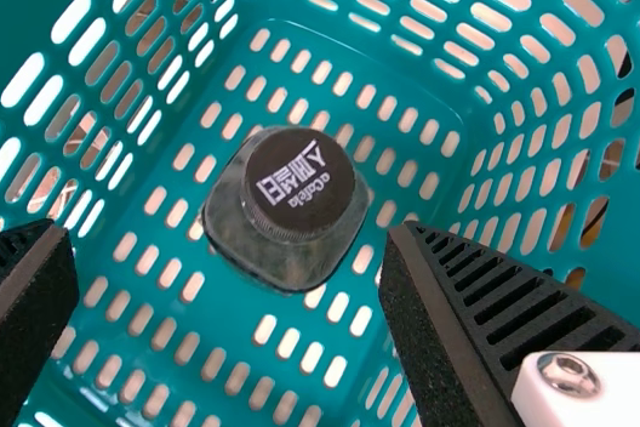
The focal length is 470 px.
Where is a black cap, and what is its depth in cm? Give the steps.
Location: (300, 174)
Opposite edges: (298, 127), (298, 240)
Span in pixels = 240 - 127 = 113 px
Real span ≈ 4.0 cm
Distance from the camera = focal length · real span / span in pixels = 470 · 4.0 / 113 = 16.6 cm
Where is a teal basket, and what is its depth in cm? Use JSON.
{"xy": [75, 62], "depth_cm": 21.8}
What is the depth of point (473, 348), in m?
0.08
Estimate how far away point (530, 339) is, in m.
0.08
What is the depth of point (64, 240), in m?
0.11
